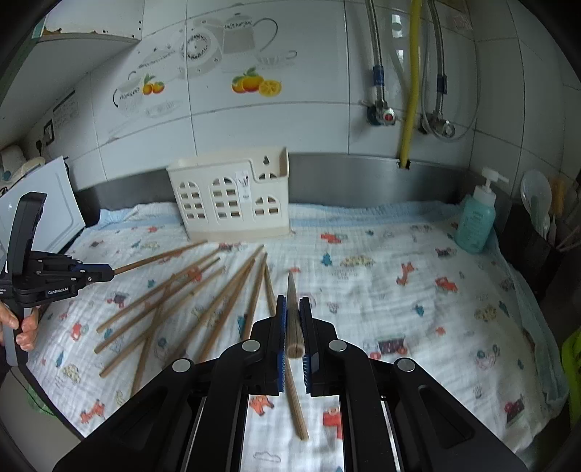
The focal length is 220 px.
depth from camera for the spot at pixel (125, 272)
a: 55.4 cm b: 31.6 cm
b
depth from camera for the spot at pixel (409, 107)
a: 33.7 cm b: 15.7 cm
a
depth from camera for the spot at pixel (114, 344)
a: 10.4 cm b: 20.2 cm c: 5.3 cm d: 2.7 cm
b
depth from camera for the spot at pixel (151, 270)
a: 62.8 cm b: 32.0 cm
b
